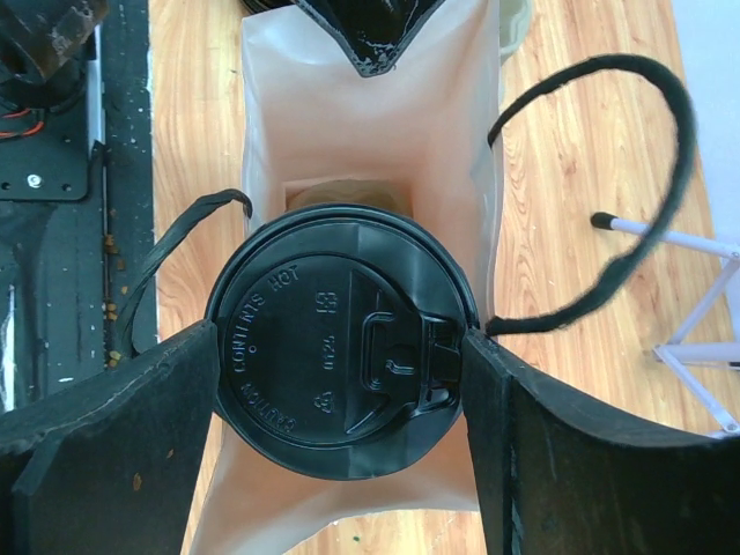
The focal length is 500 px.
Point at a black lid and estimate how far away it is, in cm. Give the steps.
Location: (340, 311)
Opposite edges: (310, 474), (365, 207)
Size in the image = sqrt((365 - 310)^2 + (474 - 207)^2) = 273 px
Real size: about 8.2 cm
Distance from the camera = focal length * real size / size in the image = 500 * 8.2 / 273 = 15.0 cm
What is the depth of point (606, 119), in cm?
62.8
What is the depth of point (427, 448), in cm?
14.5
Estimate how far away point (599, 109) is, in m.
0.627
